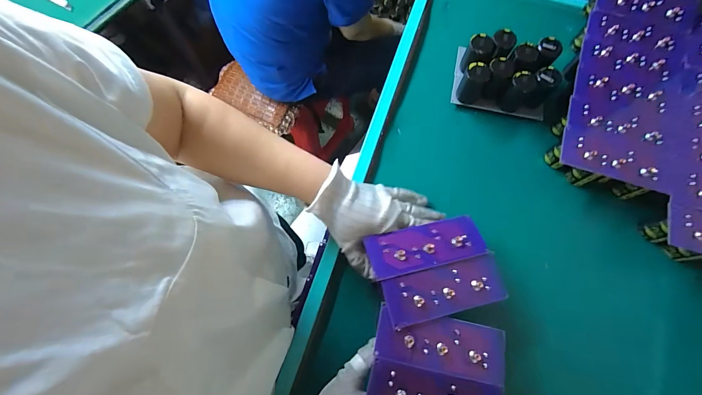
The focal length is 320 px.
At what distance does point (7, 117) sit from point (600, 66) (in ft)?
2.073

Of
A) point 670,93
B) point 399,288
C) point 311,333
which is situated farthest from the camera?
point 670,93

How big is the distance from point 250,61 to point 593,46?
0.742 meters

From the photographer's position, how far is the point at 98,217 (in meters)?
0.167

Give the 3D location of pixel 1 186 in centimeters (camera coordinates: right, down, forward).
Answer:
(-15.8, -0.5, 14.3)

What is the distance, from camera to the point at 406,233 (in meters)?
0.377

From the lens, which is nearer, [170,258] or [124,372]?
[124,372]

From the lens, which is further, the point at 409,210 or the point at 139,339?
the point at 409,210

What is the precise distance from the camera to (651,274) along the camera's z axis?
435 mm

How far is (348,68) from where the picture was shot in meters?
1.001

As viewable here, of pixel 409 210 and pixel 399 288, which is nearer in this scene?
pixel 399 288

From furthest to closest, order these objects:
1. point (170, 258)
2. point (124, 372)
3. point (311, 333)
point (311, 333) → point (170, 258) → point (124, 372)

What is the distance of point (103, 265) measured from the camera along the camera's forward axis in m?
0.164

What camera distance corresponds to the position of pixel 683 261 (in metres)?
0.419

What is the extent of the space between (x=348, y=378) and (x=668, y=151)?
49.6cm

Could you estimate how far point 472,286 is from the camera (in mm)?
358

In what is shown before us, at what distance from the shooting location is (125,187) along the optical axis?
18.2 centimetres

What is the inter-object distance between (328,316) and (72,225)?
12.13 inches

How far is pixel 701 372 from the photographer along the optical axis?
0.386 metres

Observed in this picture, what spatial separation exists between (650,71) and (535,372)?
45.9cm

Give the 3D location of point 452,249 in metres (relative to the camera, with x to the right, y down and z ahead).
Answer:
(0.118, 0.060, 0.368)

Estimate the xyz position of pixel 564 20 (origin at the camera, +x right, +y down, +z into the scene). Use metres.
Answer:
(0.367, -0.304, 0.544)

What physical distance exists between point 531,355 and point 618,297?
14.6 cm
